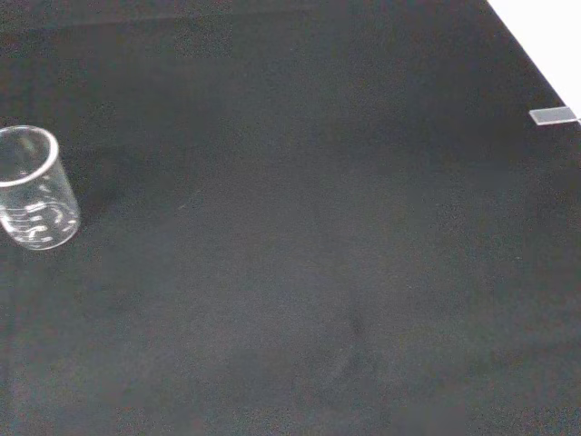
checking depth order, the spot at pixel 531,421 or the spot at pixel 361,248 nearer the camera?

The spot at pixel 531,421.

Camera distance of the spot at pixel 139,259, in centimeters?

41.3 cm.

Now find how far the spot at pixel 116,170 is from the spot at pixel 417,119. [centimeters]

27.9 cm.

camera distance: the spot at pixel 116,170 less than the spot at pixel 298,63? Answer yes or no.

Yes.

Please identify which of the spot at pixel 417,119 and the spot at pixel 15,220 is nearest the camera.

The spot at pixel 15,220.

